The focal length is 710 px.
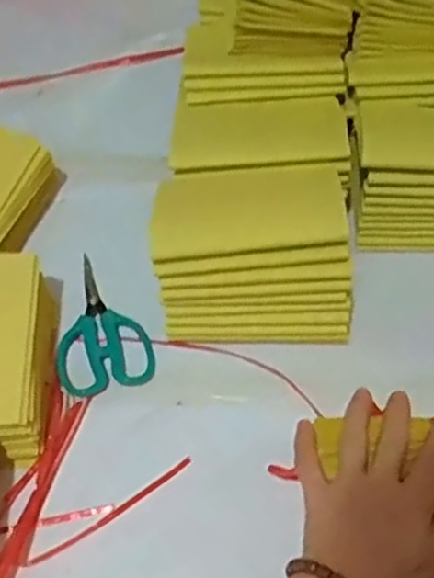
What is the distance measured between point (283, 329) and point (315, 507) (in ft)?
0.738

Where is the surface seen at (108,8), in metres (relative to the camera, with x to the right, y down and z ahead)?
(-0.149, -0.388, 1.037)

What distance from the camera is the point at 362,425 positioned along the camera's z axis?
449 mm

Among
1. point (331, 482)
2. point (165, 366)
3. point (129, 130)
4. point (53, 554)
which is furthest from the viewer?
point (129, 130)

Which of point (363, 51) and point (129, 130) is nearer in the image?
point (363, 51)

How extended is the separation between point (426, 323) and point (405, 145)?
0.169 meters

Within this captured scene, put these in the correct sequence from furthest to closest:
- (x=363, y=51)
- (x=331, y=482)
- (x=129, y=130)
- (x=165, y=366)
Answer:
(x=129, y=130), (x=363, y=51), (x=165, y=366), (x=331, y=482)

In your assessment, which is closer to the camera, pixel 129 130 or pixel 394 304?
pixel 394 304

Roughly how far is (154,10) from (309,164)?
0.522m

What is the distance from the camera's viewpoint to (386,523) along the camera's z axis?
0.391 m

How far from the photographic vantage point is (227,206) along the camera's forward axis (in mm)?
615

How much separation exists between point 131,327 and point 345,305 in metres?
0.197

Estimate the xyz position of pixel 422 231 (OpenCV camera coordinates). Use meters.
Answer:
(0.193, -0.054, 0.670)

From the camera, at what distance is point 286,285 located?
1.944 ft

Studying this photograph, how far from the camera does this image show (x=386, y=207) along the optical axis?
658mm

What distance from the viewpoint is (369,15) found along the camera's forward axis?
724 millimetres

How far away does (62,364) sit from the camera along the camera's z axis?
2.092ft

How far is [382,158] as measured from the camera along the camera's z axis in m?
0.663

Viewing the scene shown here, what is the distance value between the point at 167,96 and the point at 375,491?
22.69 inches

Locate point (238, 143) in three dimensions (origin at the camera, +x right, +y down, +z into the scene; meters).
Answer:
(0.020, -0.134, 0.677)

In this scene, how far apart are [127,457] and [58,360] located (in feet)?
0.371

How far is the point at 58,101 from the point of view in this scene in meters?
0.874

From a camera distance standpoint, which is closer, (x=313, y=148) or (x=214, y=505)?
(x=214, y=505)
